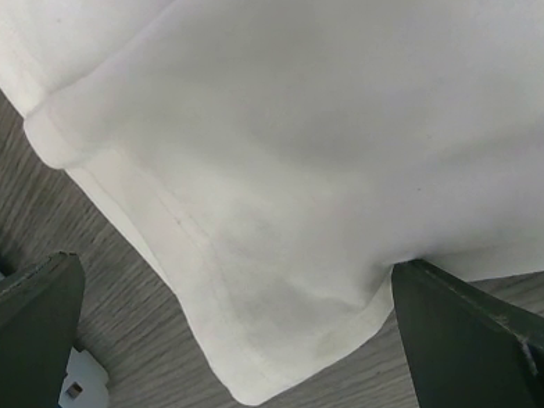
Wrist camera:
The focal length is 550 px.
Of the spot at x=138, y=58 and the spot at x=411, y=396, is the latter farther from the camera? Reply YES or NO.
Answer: YES
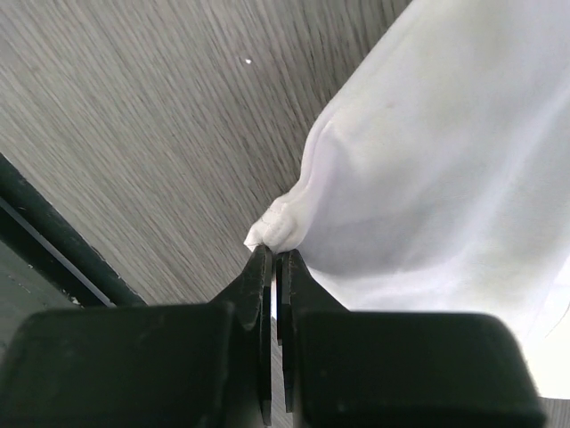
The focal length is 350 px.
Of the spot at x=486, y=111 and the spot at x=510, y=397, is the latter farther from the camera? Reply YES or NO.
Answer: NO
